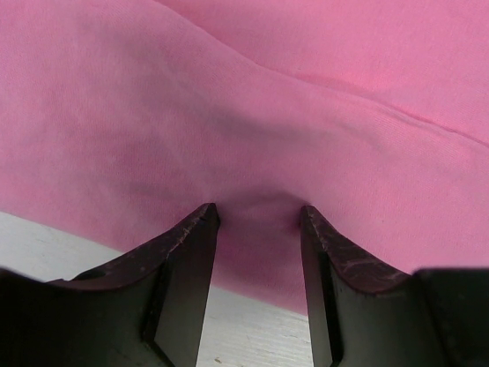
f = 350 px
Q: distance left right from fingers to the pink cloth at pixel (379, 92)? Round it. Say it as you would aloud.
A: Five centimetres right
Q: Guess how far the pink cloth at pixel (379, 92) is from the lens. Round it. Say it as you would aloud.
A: Fourteen centimetres
